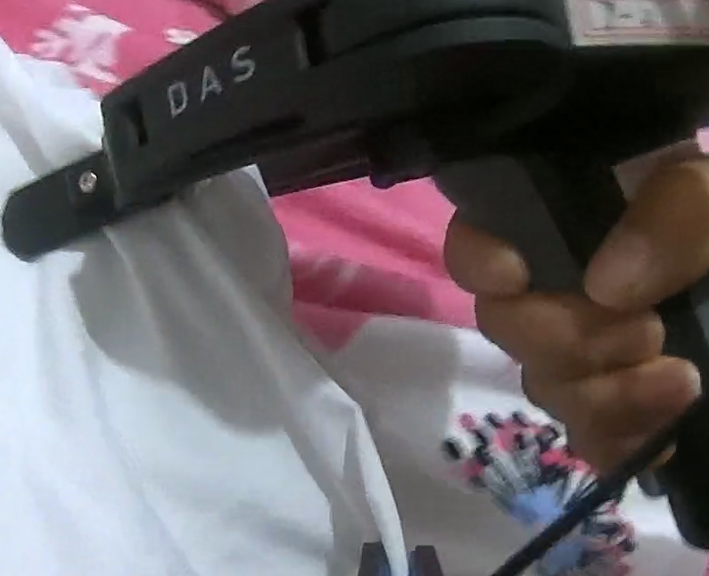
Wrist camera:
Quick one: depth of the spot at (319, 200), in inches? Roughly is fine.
13 inches
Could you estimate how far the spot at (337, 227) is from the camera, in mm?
323 millimeters
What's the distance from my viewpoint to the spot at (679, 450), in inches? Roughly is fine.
5 inches
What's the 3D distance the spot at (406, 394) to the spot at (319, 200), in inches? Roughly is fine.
4 inches
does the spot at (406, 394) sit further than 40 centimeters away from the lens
Nope
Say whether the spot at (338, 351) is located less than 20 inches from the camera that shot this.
Yep
